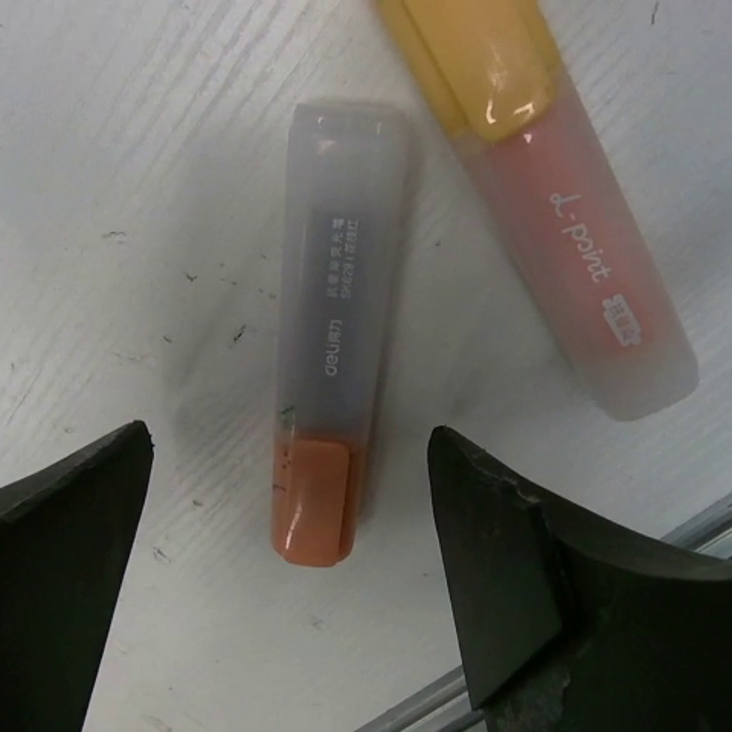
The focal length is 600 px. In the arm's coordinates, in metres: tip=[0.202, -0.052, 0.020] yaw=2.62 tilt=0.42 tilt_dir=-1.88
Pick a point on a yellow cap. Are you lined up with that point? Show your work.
Yellow cap: at (484, 57)
Spot straight below the gripper: (287, 441)
Offset right in the picture ~ 0.035 m
Offset up in the picture ~ 0.086 m
Picture right, in the arm's axes = (cos(yaw), sin(yaw)) = (cos(2.62), sin(2.62)) = (-0.867, 0.498)
Picture up, in the arm's axes = (-sin(yaw), cos(yaw)) = (-0.498, -0.867)
Move = offset right * picture right + offset up * picture up = 0.035 * (-0.867, 0.498) + 0.086 * (-0.498, -0.867) = (-0.073, -0.057) m
Goal = tip + move = (0.202, -0.052) + (-0.073, -0.057) = (0.129, -0.109) m
Distance to move = sqrt((-0.073)**2 + (-0.057)**2) = 0.093 m
Lined up (within 0.02 m)? 0.093 >= 0.02, so no
